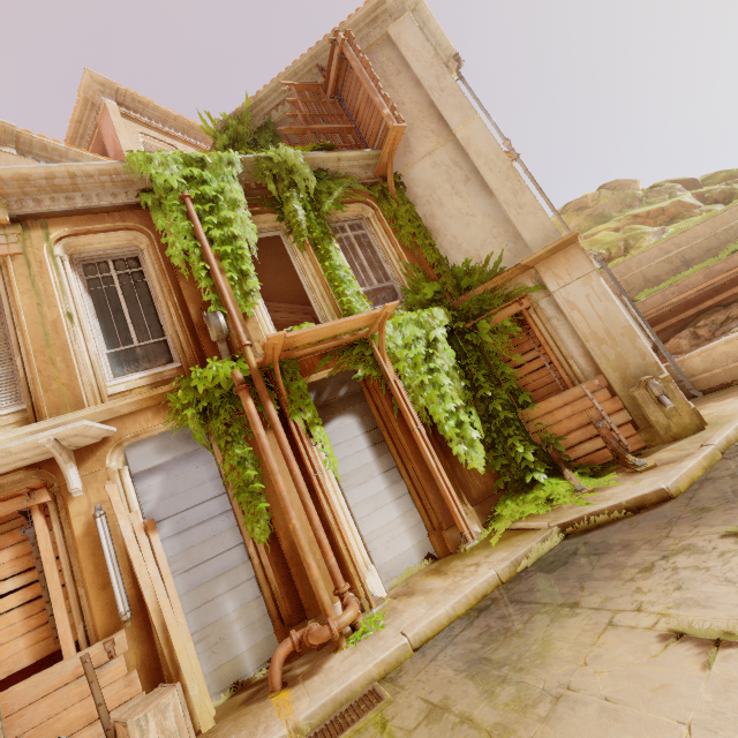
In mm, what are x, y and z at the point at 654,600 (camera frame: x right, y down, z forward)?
(2583, 2093, 3340)

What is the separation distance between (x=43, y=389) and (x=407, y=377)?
6.06 meters

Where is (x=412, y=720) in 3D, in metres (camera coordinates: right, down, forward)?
(0.39, 3.14, 3.30)

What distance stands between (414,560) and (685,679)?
14.9ft

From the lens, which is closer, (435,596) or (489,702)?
(489,702)

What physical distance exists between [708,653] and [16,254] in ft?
32.7

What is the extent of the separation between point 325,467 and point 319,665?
110 inches

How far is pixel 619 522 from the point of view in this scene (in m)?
5.12

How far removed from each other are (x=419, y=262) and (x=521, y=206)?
2.60 meters

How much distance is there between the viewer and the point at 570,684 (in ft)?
9.43

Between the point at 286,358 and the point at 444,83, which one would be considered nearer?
the point at 286,358

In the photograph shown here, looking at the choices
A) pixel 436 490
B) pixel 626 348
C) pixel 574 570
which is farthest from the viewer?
pixel 626 348

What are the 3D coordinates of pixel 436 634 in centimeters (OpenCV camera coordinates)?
(82, 323, 448)

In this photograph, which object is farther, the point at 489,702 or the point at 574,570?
the point at 574,570

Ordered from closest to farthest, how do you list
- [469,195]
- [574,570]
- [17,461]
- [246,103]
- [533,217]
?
[574,570]
[17,461]
[533,217]
[469,195]
[246,103]

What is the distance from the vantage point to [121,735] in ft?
13.6

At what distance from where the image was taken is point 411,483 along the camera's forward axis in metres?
7.02

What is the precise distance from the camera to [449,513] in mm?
6871

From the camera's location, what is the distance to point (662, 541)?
4191mm

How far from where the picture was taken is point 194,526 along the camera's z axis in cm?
577

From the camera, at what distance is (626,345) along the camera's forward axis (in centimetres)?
745

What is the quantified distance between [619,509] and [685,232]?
12.2 meters

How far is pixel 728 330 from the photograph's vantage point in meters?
9.84
